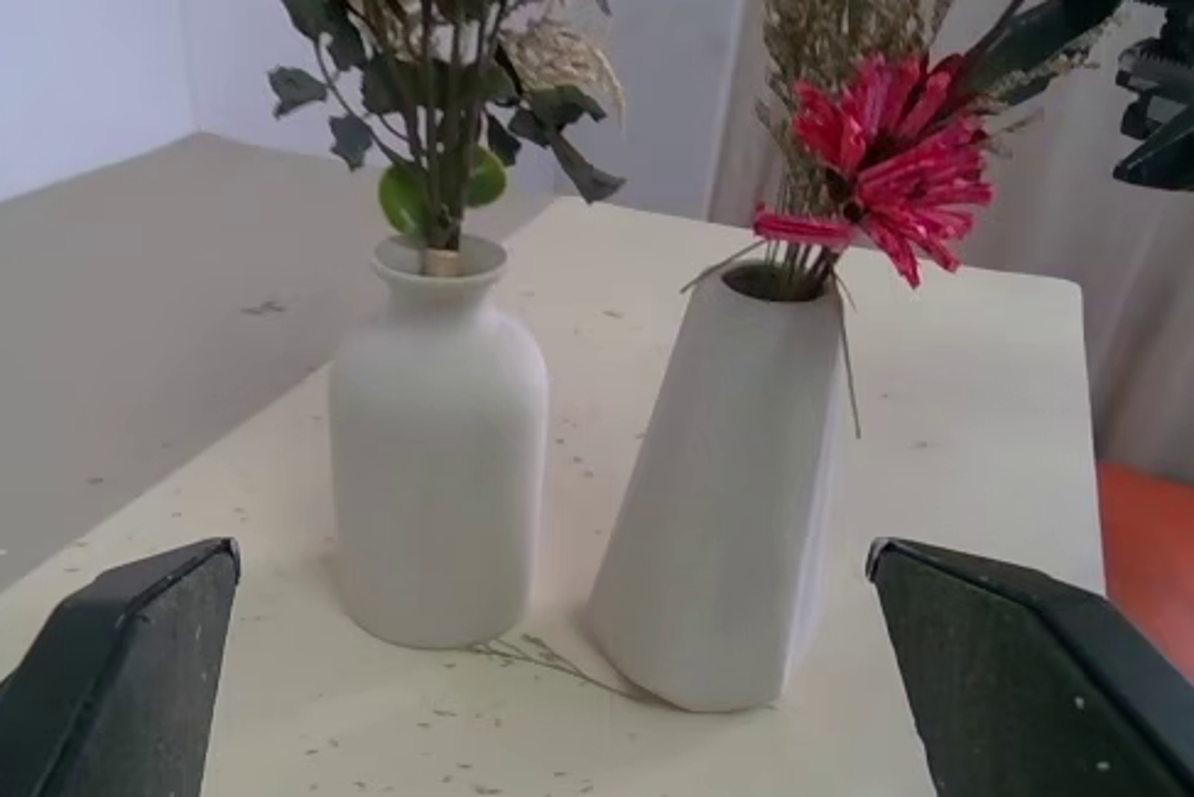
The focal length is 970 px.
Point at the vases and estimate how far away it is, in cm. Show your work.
Position in the image: (437, 472)
Edge pixels: (437, 258), (437, 648)
Span in pixels = 648 - 258 = 390 px
Physical span ≈ 13.9 cm
Depth = focal length * physical span / span in pixels = 970 * 13.9 / 390 = 34.6 cm
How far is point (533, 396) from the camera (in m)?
0.327
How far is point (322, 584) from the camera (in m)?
0.391
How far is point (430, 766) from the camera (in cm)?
31.6
